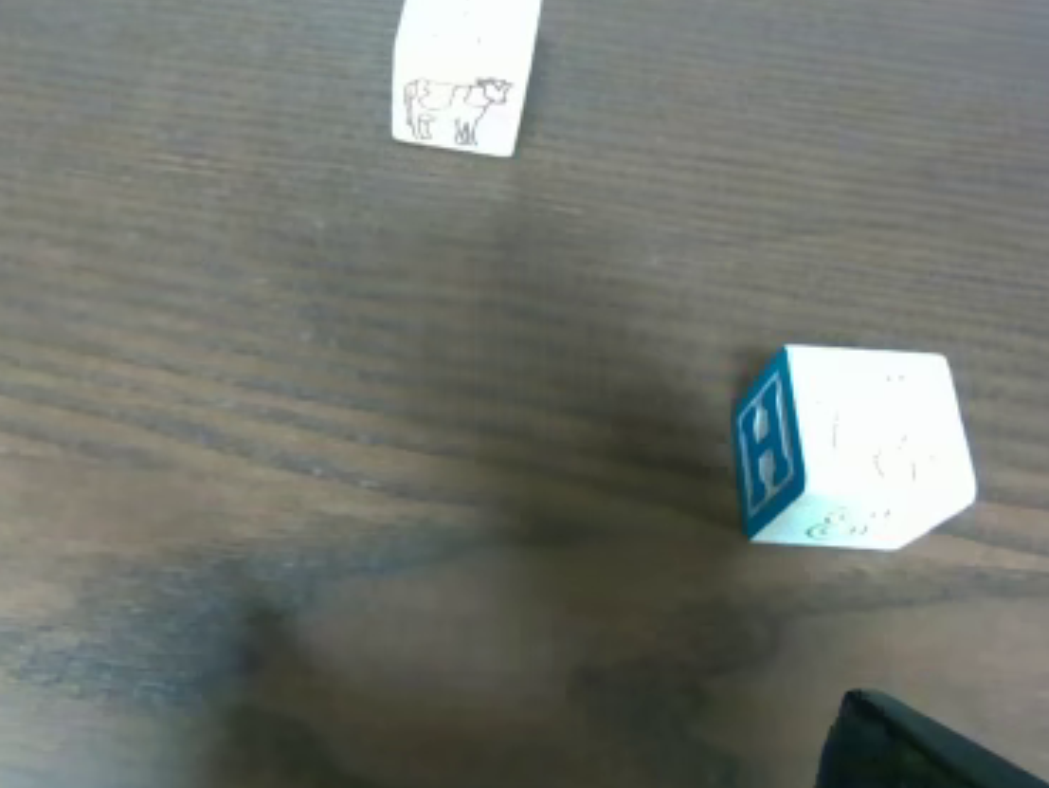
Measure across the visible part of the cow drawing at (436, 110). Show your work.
Actual size: about 2.0 cm
Edge pixels: (405, 110), (487, 110)
Apparent size = 487 - 405 = 82 px
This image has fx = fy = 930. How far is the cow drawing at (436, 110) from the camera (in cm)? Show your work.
Distance = focal length * actual size / apparent size = 930 * 2.0 / 82 = 22.7 cm
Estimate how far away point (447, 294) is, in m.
0.212
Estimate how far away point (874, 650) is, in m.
0.181
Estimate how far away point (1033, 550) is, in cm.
19.1
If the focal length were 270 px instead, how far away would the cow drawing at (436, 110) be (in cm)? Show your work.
Distance = focal length * actual size / apparent size = 270 * 2.0 / 82 = 6.6 cm
